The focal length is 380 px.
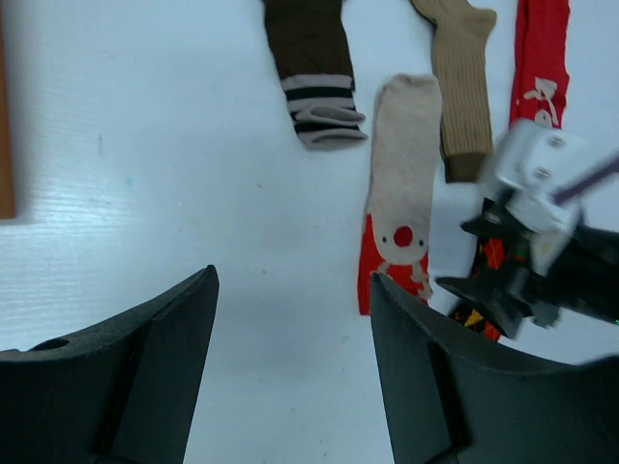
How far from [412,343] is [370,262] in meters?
0.277

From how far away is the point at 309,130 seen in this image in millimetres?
343

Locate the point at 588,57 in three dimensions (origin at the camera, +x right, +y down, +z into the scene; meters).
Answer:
(0.405, -0.255, 0.540)

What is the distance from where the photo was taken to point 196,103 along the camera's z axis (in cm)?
31.3

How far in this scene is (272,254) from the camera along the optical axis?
334mm

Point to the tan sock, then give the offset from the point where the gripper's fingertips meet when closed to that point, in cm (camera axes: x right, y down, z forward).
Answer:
(462, 77), offset (18.2, -19.6, 27.7)

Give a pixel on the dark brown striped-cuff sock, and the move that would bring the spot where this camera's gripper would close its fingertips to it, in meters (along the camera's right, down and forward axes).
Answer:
[314, 68], offset (0.012, -0.172, 0.199)

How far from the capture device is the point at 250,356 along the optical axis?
32.3cm

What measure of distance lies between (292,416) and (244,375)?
0.200ft

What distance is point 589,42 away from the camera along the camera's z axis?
0.543 metres

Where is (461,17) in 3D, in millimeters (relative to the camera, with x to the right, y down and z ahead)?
(174, -245, 424)

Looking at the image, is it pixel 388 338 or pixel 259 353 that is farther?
pixel 259 353

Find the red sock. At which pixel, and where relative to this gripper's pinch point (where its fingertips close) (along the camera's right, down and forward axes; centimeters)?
(539, 58), offset (30.0, -24.1, 32.6)

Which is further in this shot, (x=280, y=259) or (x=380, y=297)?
(x=280, y=259)

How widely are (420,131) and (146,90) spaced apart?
26.5 cm

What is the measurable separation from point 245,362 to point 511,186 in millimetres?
243

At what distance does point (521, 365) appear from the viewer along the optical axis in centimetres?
6.2

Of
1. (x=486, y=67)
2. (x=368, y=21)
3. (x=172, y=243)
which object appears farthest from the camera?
(x=486, y=67)

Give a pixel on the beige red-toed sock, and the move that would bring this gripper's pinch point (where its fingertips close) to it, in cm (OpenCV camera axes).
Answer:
(401, 174), offset (10.1, -7.8, 23.3)

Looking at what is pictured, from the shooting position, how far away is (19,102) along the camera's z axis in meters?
0.264

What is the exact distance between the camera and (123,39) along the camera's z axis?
0.958 feet
